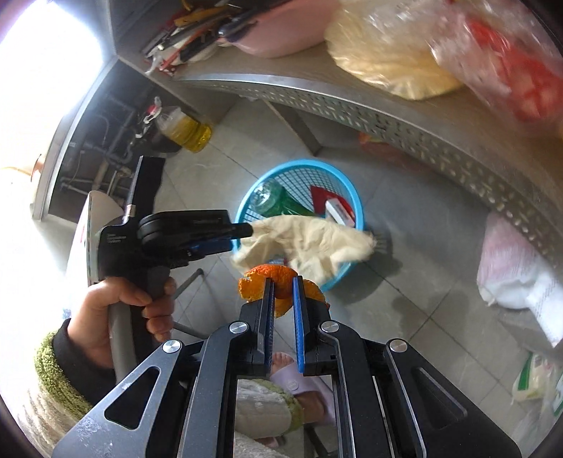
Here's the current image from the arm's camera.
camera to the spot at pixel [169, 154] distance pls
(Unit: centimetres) 124 centimetres
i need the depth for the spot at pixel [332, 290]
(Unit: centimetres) 52 centimetres
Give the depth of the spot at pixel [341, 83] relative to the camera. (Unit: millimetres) 219 millimetres
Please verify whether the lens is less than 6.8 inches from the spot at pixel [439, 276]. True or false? false
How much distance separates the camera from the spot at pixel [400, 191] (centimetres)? 49 centimetres
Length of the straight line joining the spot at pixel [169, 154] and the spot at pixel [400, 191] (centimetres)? 135 centimetres
